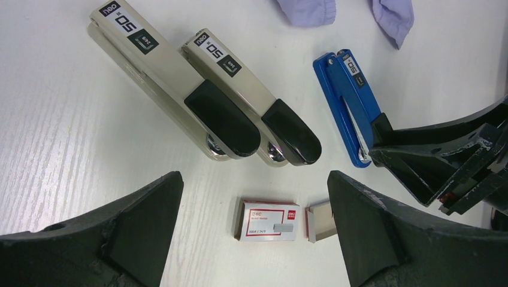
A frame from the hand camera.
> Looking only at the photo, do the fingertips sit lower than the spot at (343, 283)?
No
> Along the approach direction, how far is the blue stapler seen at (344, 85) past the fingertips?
14.5 cm
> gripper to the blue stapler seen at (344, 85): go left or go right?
Right
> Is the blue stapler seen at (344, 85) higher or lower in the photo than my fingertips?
Higher
